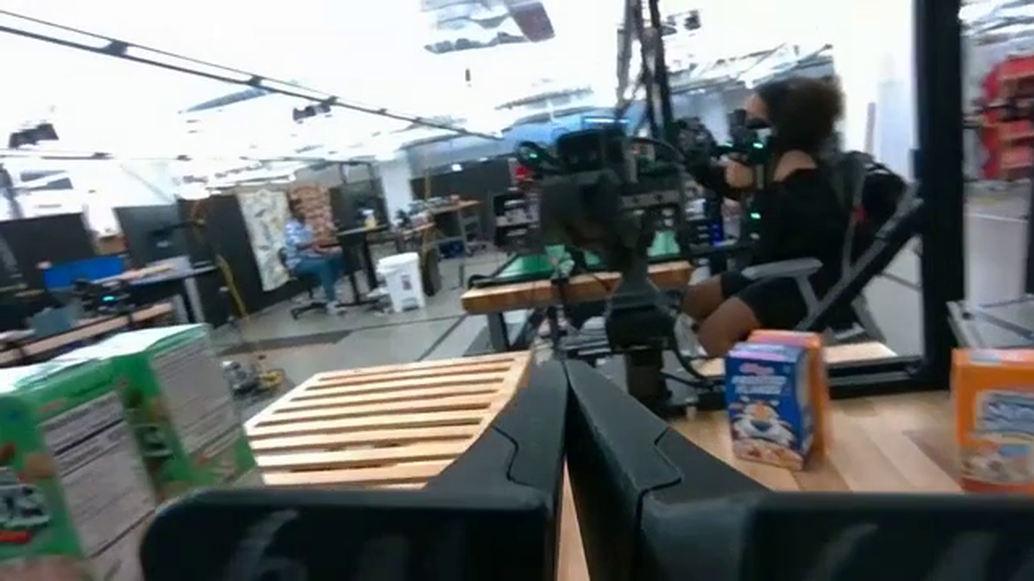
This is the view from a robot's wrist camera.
Q1. What is the length of the blue cereal box seen at [766, 368] at its widest or tallest, whichever is longer?
(1) 250 millimeters
(2) 130 millimeters
A1. 2

Q2. Estimate the distance between the camera and the green cereal box seen at [76, 497].
(1) 231 millimeters
(2) 503 millimeters
A2. 1

Q3. How far is it from the blue cereal box seen at [766, 368] over to the green cereal box seen at [76, 497]?
(1) 980 millimeters
(2) 1759 millimeters
(3) 546 millimeters
A3. 3

Q4. Camera distance of the blue cereal box seen at [766, 368]?
(1) 537 millimeters
(2) 279 millimeters
A4. 1

Q5. Let me know the depth of the orange box seen at [784, 338].
(1) 341 millimeters
(2) 563 millimeters
A5. 2

